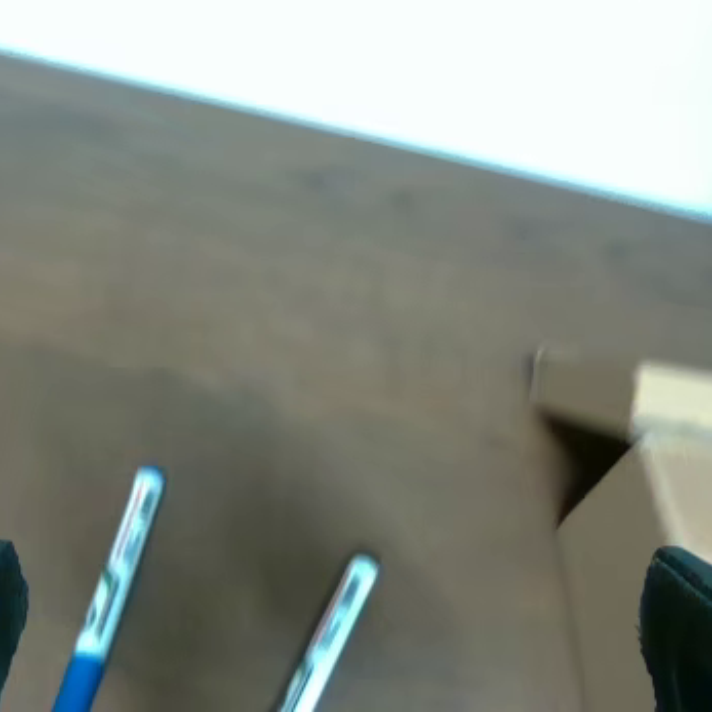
1. Wedging a spacer between the blue pen at x=83, y=678 and the marker at x=337, y=620, should it be placed just right or left of the blue pen at x=83, y=678 in the image?
A) left
B) right
B)
2. Which direction, left or right, in the image should the marker at x=337, y=620 be carried to place it onto the blue pen at x=83, y=678?
A) left
B) right
A)
